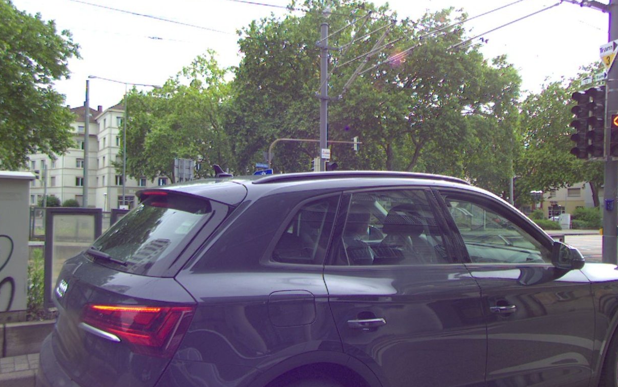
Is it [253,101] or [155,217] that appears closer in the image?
[155,217]

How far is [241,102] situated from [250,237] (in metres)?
44.1

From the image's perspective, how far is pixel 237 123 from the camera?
44.3 meters

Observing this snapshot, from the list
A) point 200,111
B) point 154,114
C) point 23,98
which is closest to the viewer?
point 23,98

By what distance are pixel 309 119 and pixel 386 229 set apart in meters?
40.0

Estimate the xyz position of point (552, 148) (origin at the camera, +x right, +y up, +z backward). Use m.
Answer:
(36.23, 6.46, -77.18)

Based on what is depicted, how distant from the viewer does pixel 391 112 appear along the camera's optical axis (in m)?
37.0

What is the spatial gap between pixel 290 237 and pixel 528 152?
81550mm

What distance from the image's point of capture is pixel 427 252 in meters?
2.85

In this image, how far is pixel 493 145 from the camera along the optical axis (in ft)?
146

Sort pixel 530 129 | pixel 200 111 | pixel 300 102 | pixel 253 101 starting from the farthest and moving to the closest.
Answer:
pixel 530 129, pixel 200 111, pixel 253 101, pixel 300 102

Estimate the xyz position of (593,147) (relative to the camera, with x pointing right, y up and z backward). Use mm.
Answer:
(5507, 848, -10109)

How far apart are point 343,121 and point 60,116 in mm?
20286

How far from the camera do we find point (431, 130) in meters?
44.4

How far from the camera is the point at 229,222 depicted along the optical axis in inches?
87.1

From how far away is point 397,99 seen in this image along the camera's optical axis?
119 ft

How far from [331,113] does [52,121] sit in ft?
62.8

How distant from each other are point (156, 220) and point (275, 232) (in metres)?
1.02

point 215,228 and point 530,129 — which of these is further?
point 530,129

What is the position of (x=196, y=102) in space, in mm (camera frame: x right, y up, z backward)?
(-14444, 11126, -63464)

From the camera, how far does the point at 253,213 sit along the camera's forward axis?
226cm

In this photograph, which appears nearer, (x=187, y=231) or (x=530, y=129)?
(x=187, y=231)

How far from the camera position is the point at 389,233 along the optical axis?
3160 millimetres
